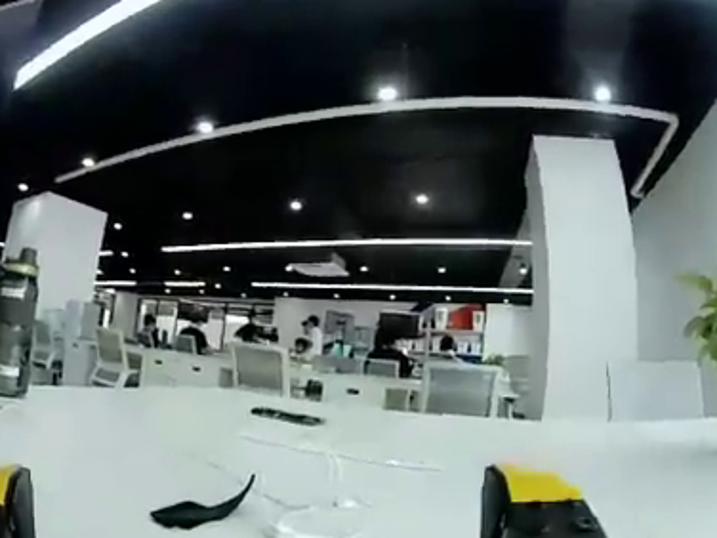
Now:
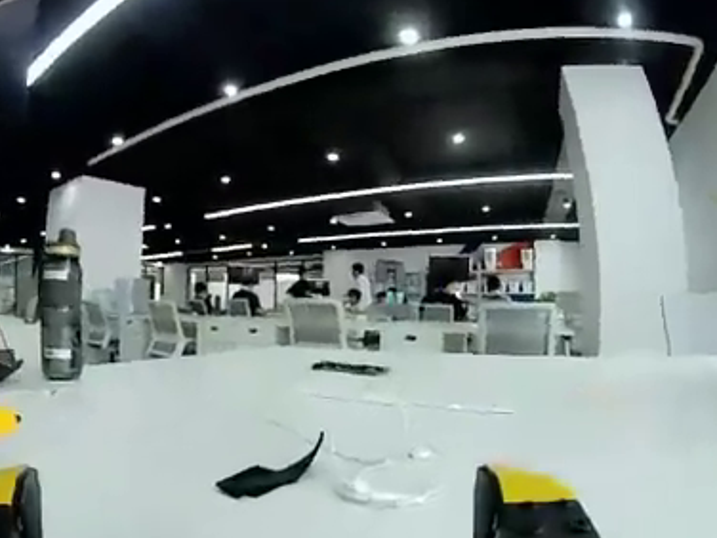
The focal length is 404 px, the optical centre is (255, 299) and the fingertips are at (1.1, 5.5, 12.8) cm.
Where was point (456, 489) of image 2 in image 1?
[379, 537]
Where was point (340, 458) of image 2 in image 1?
[269, 501]
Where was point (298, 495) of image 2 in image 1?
[225, 532]
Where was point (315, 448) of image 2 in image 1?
[245, 488]
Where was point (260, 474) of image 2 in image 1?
[192, 508]
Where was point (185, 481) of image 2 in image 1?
[122, 508]
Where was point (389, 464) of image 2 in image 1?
[313, 510]
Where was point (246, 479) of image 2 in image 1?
[179, 512]
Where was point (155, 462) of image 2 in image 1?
[93, 487]
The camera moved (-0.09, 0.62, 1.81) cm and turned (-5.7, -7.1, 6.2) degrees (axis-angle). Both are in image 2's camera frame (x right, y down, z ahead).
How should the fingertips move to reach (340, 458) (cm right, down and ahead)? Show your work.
Match in image 1: (269, 501)
Lens distortion: too large to triangulate
Depth by eye ≈ 30.5 cm
Right of the camera ≈ 6.9 cm
Down from the camera ≈ 13.0 cm
From the fingertips = (right, down, depth) − fingertips = (6.9, 13.0, 30.5) − (1.1, 5.5, 12.8) = (5.8, 7.5, 17.7) cm
If I closed now, would that point be between the fingertips? no
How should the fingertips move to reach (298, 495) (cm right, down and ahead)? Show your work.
Match in image 1: (225, 532)
Lens distortion: too large to triangulate
Depth by eye ≈ 23.9 cm
Right of the camera ≈ 2.8 cm
Down from the camera ≈ 12.7 cm
From the fingertips = (right, down, depth) − fingertips = (2.8, 12.7, 23.9) − (1.1, 5.5, 12.8) = (1.7, 7.2, 11.1) cm
If I closed now, would that point be between the fingertips? no
